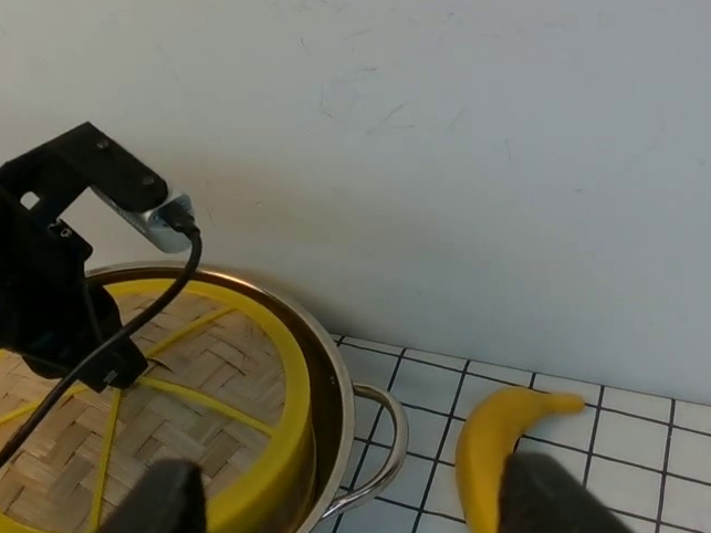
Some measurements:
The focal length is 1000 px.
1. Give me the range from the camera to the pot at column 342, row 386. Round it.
Estimated at 63 cm.
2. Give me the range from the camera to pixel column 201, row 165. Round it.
Estimated at 69 cm.
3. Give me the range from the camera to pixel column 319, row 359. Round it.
Estimated at 65 cm.
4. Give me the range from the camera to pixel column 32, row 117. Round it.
Estimated at 70 cm.
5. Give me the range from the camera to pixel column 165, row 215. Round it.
Estimated at 52 cm.
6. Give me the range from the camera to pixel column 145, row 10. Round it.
Estimated at 61 cm.
